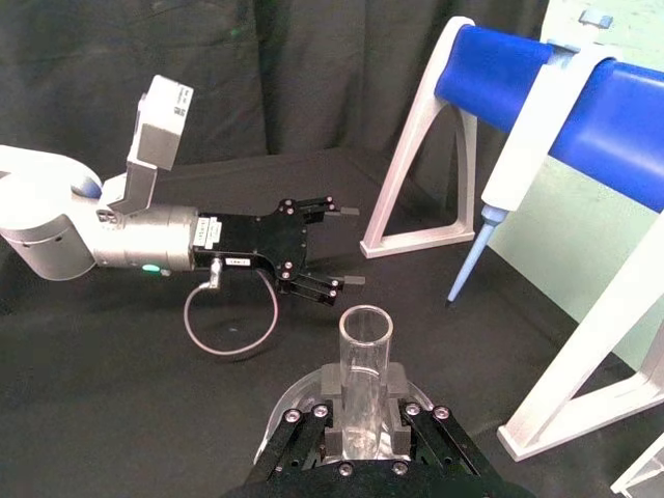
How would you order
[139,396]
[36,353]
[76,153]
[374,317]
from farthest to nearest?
[76,153], [36,353], [139,396], [374,317]

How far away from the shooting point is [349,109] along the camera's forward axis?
772mm

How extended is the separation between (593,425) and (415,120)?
33.4cm

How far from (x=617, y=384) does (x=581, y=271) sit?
461 mm

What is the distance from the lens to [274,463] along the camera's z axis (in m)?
0.116

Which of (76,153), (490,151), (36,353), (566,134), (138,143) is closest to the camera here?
(138,143)

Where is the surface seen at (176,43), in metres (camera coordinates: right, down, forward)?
(-0.233, -0.311, 0.610)

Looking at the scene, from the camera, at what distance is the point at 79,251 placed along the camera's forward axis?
0.337 metres

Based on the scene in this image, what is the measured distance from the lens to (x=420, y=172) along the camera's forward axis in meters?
0.866

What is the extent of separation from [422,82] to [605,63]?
19.2 cm

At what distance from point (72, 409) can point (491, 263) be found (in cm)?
48.6

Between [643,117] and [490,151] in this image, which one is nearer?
[643,117]

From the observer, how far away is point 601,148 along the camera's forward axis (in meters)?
0.270

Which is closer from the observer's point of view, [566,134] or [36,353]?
[566,134]

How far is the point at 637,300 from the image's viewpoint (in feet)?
0.788

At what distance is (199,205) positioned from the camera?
0.630m

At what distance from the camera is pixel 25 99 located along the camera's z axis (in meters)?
0.588

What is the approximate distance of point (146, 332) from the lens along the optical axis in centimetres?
41.6

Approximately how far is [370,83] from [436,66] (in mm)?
352

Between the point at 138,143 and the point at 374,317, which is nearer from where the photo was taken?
the point at 374,317

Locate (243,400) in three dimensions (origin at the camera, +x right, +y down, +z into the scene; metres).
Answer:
(-0.078, 0.134, 0.359)

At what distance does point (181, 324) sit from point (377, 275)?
0.233m

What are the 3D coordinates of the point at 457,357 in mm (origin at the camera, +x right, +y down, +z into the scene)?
(127, 109, 413)
